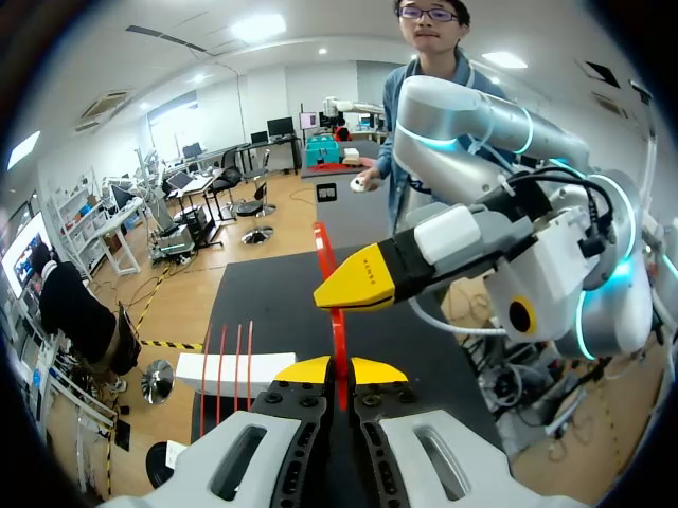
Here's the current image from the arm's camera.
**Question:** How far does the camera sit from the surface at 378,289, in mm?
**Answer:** 111 millimeters

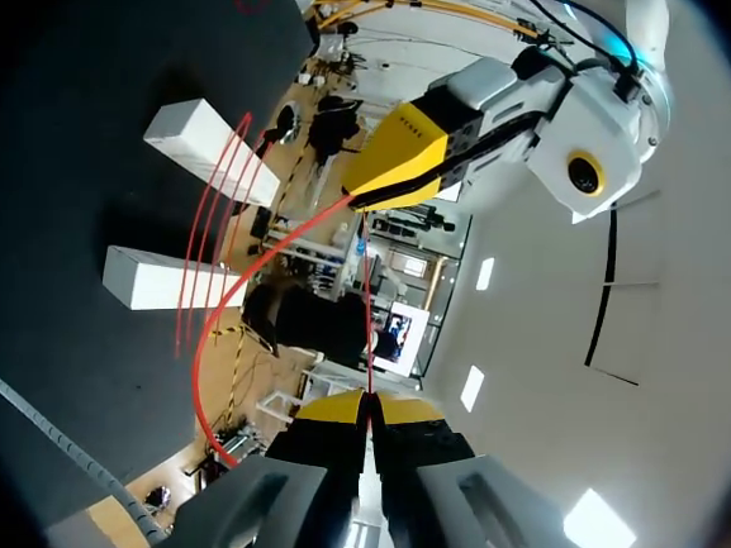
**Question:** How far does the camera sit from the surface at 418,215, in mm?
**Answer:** 4100 millimeters

